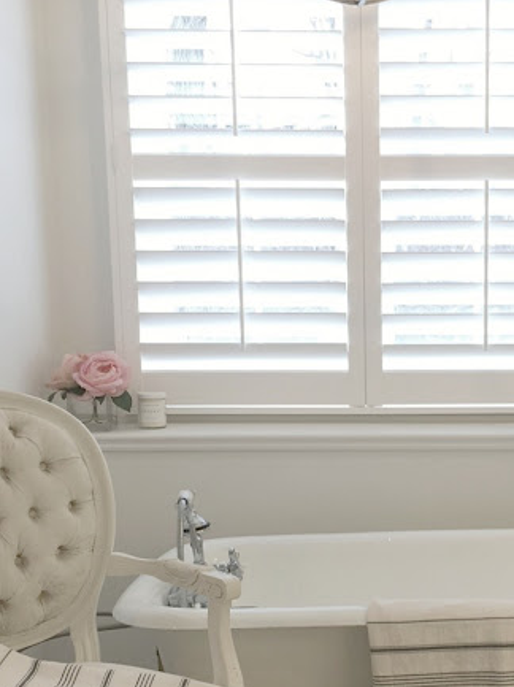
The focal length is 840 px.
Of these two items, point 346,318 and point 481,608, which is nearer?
point 481,608

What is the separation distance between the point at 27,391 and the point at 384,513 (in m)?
1.09

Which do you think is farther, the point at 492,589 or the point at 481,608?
the point at 492,589

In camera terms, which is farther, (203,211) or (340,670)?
(203,211)

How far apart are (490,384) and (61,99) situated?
5.15 feet

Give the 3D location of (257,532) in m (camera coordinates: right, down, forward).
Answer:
(0.00, 0.55, 2.46)

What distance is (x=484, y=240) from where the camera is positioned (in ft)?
7.98

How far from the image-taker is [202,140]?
2.44 metres

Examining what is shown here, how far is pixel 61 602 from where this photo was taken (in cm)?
168

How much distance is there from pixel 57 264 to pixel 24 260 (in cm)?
23

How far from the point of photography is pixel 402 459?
2.44 m

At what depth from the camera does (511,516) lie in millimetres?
2458

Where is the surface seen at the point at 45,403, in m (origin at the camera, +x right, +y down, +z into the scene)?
(-0.44, 0.12, 1.74)

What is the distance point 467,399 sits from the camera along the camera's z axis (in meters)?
2.53

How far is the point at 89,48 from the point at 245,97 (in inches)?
20.6

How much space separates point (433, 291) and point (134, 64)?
110cm

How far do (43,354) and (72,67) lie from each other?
0.88 m

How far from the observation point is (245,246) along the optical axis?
2459mm

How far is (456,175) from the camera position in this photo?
2.44 metres

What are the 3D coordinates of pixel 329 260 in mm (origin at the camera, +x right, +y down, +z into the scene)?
(214, -245, 2463)

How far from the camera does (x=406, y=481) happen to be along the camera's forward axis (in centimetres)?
245
